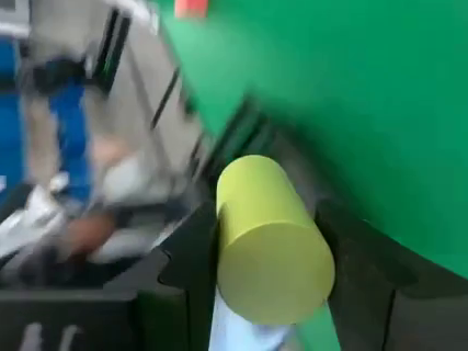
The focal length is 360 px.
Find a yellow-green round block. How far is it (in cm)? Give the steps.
Position in the image: (272, 238)
Edges: (219, 240), (325, 239)
Apparent size = √((325 - 219)² + (240 - 239)²) = 106 px
Physical size ≈ 2.5 cm
Depth = focal length × physical size / apparent size = 360 × 2.5 / 106 = 8.5 cm
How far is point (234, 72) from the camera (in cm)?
38.2
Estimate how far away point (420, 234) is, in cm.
22.3
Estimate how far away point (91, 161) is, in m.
2.946
